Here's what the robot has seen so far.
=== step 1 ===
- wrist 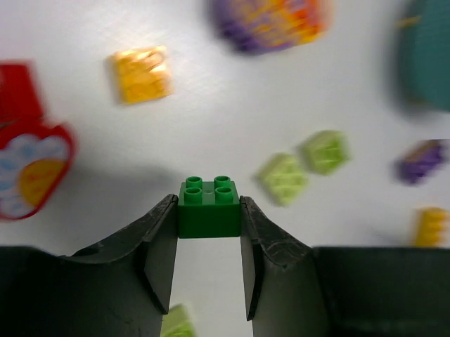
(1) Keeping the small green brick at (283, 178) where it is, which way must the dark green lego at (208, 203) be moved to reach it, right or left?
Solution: Right.
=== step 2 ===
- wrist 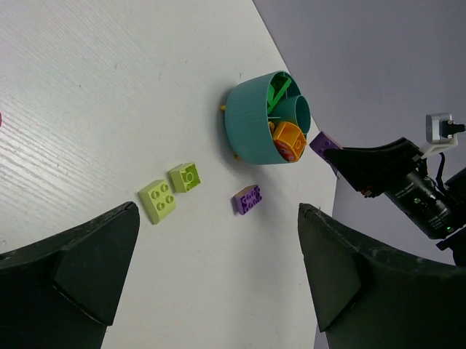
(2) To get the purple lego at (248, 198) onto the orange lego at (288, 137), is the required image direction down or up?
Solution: Up.
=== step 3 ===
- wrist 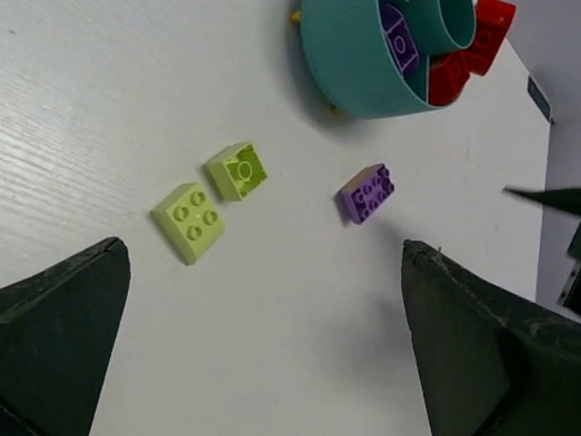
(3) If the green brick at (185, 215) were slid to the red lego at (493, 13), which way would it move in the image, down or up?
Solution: Up.
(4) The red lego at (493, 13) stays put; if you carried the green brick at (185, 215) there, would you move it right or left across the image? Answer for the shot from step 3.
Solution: Right.
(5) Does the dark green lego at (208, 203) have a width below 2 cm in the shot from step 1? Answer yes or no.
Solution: No.
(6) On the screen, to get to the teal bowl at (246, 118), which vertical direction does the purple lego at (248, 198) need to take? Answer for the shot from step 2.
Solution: Up.
